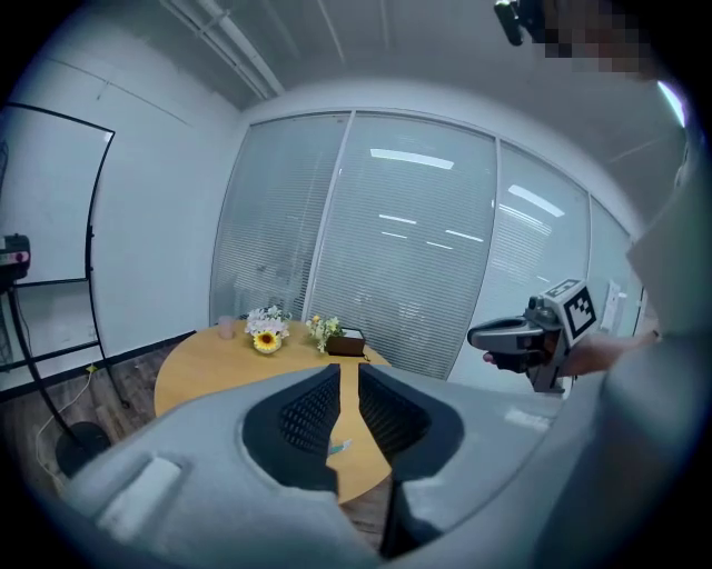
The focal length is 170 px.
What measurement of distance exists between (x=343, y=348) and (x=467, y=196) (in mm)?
1219

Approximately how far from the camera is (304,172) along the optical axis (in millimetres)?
1122

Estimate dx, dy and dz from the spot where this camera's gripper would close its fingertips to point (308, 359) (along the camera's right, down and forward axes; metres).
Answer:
(-0.225, 0.313, 0.625)

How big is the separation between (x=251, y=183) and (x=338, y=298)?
1.26 meters

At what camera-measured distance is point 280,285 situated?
122.7 centimetres

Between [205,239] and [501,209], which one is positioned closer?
[501,209]

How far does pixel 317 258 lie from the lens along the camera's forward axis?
3.736 ft

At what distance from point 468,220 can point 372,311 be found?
2.878ft

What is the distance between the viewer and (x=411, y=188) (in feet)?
3.23

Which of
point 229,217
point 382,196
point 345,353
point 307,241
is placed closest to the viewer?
point 345,353

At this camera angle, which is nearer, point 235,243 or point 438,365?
point 438,365

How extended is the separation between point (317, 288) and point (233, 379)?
0.78m

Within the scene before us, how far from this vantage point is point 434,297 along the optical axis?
1015 millimetres

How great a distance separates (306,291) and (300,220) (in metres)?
0.52

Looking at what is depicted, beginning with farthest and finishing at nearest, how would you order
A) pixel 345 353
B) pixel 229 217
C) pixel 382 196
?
pixel 229 217, pixel 382 196, pixel 345 353

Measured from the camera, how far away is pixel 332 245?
3.694 feet

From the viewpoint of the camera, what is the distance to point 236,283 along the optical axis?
1.32 m

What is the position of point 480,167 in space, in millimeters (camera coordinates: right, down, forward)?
(865, -795, 868)

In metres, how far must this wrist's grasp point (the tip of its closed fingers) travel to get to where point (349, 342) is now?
0.79

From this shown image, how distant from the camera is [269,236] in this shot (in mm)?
1220

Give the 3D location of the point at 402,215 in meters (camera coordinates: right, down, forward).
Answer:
(0.303, -0.430, 1.015)

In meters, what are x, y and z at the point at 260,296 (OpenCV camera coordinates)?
(-0.773, 0.118, 1.277)

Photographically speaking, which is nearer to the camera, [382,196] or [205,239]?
[382,196]

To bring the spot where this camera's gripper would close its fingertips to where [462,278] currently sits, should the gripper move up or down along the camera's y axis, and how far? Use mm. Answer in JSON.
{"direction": "up", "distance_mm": 76}

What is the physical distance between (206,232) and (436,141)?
6.958ft

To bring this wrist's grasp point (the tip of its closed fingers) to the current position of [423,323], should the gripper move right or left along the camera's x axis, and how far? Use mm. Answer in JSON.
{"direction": "right", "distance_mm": 440}

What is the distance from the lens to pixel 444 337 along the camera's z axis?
1.02m
